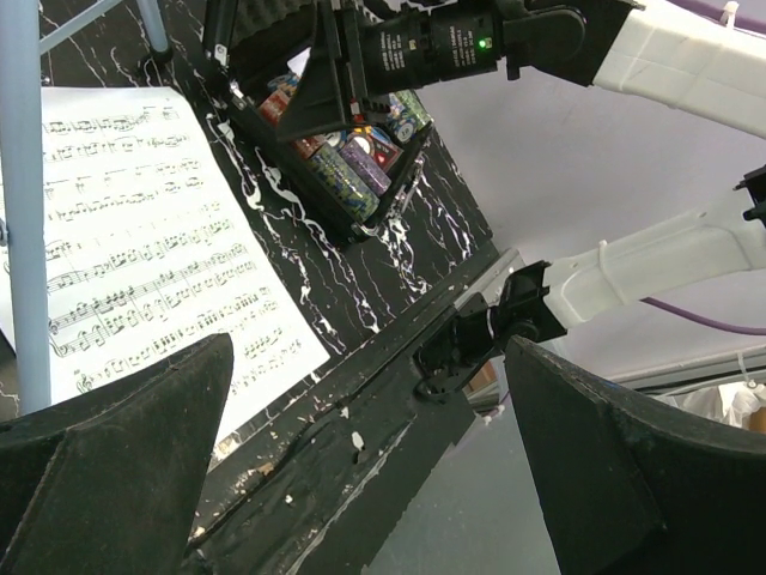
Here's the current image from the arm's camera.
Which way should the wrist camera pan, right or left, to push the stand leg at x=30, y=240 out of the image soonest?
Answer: Right.
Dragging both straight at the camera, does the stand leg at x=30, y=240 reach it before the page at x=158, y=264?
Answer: Yes.
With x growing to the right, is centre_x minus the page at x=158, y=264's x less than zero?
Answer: No.
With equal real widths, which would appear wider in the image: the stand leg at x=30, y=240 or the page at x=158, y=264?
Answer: The stand leg.
